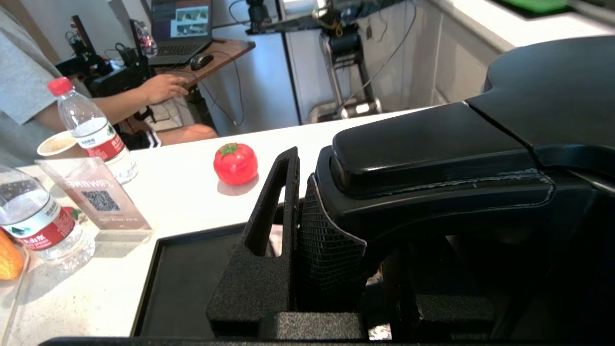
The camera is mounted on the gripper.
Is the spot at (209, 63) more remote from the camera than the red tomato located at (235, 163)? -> Yes
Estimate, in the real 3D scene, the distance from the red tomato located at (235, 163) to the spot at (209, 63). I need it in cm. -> 88.5
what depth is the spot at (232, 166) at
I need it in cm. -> 52.3
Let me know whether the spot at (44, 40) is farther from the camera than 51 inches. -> Yes
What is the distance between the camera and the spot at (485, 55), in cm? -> 107.1
